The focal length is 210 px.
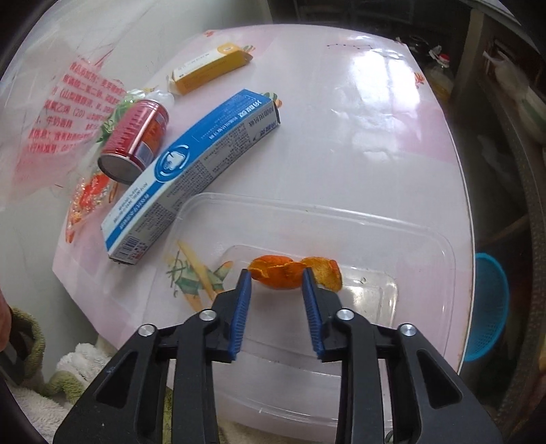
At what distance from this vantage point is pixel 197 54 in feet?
1.046

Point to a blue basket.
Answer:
(488, 307)

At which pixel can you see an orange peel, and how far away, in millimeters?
(273, 268), 122 millimeters

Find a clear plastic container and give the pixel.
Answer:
[426, 239]

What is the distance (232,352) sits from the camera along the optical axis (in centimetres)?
6.1

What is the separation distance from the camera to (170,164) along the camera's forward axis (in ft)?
0.538

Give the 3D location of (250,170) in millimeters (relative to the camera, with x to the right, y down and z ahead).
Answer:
(-20, -41, 151)

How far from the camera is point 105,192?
0.736 ft

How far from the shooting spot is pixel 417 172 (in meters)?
0.127

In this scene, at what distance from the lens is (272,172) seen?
0.146m

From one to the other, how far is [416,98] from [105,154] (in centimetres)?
35.5

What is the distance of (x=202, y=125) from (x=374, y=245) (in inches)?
6.98

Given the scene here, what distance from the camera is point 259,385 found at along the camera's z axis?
0.381 feet

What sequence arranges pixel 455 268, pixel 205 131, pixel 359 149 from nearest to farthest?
pixel 455 268 → pixel 359 149 → pixel 205 131

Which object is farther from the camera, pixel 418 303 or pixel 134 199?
pixel 134 199

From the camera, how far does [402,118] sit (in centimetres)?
15.3

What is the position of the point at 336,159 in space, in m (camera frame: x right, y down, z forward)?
(0.042, -0.047, 0.141)

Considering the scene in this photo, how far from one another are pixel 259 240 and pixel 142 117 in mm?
209

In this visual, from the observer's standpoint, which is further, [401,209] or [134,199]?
[134,199]

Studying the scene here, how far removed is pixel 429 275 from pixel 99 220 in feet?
1.169
